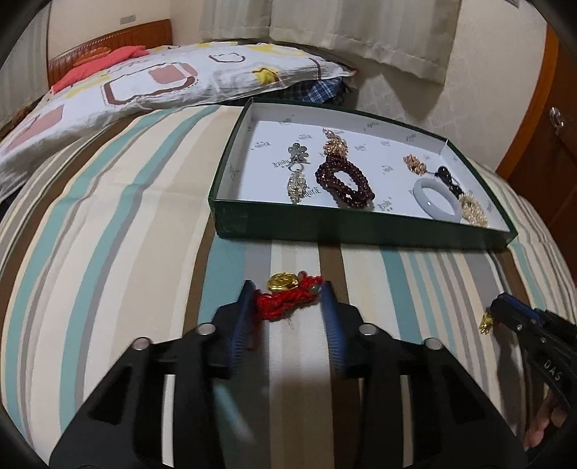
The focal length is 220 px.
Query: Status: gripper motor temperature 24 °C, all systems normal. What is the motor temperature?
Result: 24 °C
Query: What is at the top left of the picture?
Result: It is a bed with a white patterned cover.
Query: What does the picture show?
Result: A black gripper holds a small red and gold item over a striped cloth, with a dark green-edged white tray of trinkets behind it and a bed in the background.
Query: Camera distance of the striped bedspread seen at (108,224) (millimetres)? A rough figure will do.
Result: Approximately 142 millimetres
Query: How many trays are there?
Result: There is one tray.
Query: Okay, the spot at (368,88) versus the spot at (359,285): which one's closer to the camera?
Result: The spot at (359,285)
